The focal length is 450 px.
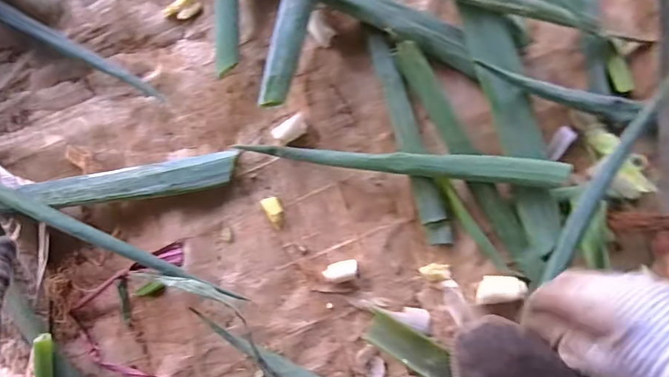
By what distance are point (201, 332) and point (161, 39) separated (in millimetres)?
299

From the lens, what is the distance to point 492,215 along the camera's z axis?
0.452m

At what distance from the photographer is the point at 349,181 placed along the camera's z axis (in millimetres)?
453

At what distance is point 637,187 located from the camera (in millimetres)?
453

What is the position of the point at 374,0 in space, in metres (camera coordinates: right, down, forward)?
(0.032, -0.171, 0.446)

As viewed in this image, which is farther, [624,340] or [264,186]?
[264,186]

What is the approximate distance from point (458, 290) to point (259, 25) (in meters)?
0.324

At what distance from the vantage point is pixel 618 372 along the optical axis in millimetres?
319

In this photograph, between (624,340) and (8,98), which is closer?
(624,340)

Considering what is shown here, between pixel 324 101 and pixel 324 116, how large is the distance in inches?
0.60

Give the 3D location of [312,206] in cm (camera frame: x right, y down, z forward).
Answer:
(-2.4, 1.9, 45.4)

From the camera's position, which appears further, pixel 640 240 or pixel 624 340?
pixel 640 240

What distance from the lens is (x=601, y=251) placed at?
1.477ft

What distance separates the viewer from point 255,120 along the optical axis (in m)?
0.452

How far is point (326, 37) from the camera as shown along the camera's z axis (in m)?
0.450

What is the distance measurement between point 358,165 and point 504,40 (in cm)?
16.2

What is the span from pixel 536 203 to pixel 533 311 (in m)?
0.119

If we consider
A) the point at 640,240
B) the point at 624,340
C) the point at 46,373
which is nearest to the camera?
the point at 624,340

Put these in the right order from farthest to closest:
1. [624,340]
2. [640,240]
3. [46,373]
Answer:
[640,240]
[46,373]
[624,340]

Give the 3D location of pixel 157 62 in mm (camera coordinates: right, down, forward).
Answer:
(-181, -127, 451)

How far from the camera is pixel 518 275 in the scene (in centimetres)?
45.7

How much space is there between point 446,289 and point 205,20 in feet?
1.165

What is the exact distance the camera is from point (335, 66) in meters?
0.462
